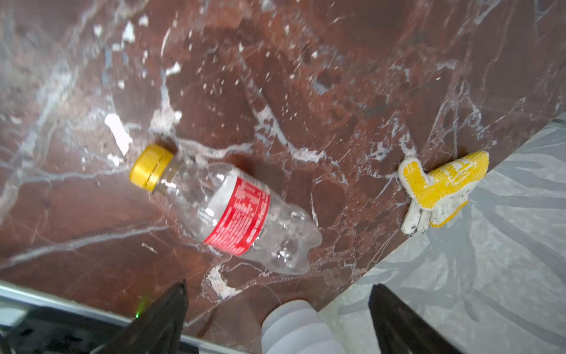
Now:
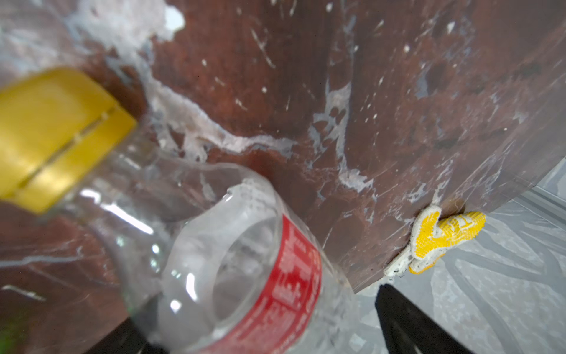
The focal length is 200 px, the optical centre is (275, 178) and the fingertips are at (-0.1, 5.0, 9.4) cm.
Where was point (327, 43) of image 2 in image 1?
[243, 95]
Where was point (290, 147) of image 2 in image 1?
[250, 147]
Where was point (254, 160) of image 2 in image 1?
[233, 159]
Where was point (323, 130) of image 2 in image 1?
[265, 132]
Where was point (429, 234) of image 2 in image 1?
[423, 184]
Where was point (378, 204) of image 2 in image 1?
[343, 168]
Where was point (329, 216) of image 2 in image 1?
[303, 184]
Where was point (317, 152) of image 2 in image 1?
[268, 145]
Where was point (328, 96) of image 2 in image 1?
[257, 115]
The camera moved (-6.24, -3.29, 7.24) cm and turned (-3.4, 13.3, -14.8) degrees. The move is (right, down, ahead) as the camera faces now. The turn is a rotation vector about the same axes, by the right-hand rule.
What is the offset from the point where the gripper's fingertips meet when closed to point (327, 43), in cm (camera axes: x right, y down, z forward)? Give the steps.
In image 1: (243, 95)
Lens distortion: small
Corrected for the turn = (243, 95) rotated by (3.4, -13.3, 14.8) degrees = (218, 64)
Shift in x = 218 - 327 = -109 px
Pixels from centre = 218 - 275 = -57 px
Depth = (focal length * move right - pixels from centre * move ahead) / shift = (200 * (-6.24) - (-57) * 7.24) / (-109) = (-1248 - (-412.68)) / (-109) = -835.32 / (-109) = 7.7 cm
Right of the camera ~ 2.0 cm
Down from the camera ~ -4.9 cm
From the fingertips = (right, down, depth) - fingertips = (2.0, -4.9, 7.7) - (-0.1, 5.0, 9.4) = (2.1, -9.9, -1.7) cm
Between the fingers? no
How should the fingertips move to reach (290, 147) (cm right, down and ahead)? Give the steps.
In image 1: (250, 147)
Lens distortion: small
Corrected for the turn = (250, 147) rotated by (3.4, -13.3, 14.8) degrees = (212, 121)
Shift in x = 212 - 290 = -78 px
Pixels from centre = 212 - 275 = -63 px
Depth = (focal length * move right - pixels from centre * move ahead) / shift = (200 * (-6.24) - (-63) * 7.24) / (-78) = (-1248 - (-456.12)) / (-78) = -791.88 / (-78) = 10.2 cm
Right of the camera ~ 0.8 cm
Down from the camera ~ -1.4 cm
From the fingertips = (right, down, depth) - fingertips = (0.8, -1.4, 10.2) - (-0.1, 5.0, 9.4) = (0.9, -6.4, 0.8) cm
Between the fingers? no
